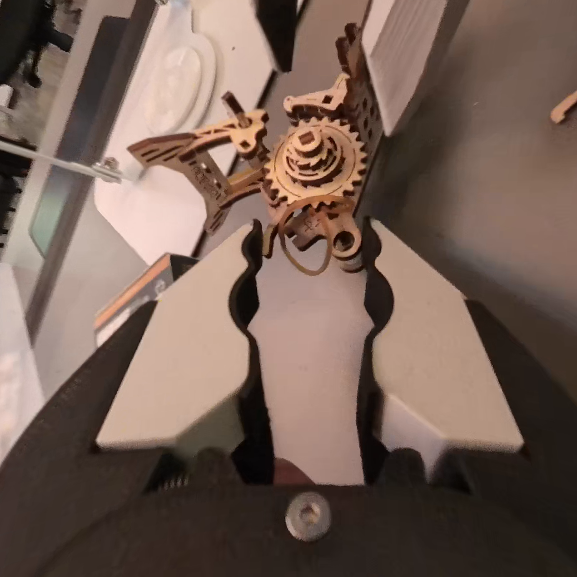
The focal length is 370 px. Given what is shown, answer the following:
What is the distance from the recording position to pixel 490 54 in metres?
0.128

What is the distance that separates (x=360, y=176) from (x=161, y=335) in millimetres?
77

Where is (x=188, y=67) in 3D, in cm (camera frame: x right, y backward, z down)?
(-6.7, -24.2, -15.2)

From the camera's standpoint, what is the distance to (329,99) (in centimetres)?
12.6

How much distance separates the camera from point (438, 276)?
0.321 ft

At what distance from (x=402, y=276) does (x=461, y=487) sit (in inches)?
2.11

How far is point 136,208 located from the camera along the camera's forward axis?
282 millimetres

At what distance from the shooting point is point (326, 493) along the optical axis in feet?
0.177

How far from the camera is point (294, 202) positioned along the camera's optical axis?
0.118 metres

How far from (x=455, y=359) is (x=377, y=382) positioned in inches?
0.73

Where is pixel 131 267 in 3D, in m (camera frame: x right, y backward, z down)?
(-0.117, -0.284, -0.018)

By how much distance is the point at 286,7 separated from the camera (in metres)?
0.108

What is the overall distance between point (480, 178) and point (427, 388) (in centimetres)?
9.5

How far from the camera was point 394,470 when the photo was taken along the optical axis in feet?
0.193

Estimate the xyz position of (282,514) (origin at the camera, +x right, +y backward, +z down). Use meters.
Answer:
(-0.001, -0.052, 0.030)

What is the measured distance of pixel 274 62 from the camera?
121 millimetres
